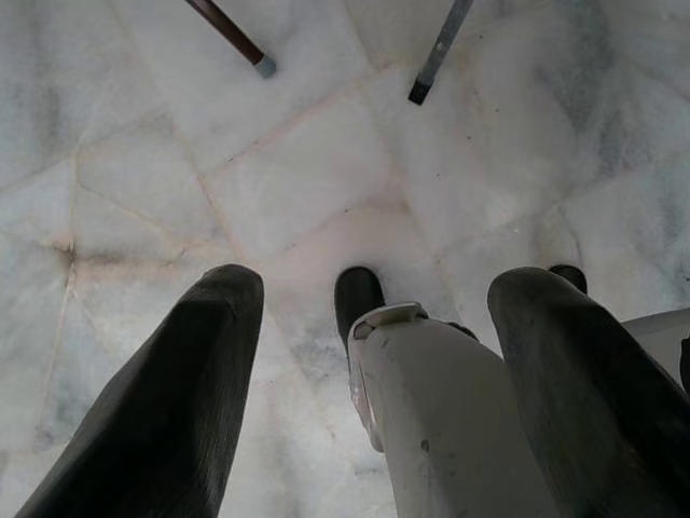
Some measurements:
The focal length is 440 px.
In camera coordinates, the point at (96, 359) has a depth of 64.6 cm.
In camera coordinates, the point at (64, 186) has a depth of 62.1 cm.
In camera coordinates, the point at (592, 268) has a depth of 65.4 cm.
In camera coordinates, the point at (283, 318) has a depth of 64.4 cm.
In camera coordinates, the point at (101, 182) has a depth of 62.2 cm.
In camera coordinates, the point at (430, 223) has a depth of 63.9 cm.
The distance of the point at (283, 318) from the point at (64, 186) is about 36.5 cm.
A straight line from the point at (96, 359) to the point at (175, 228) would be 23.0 cm long.
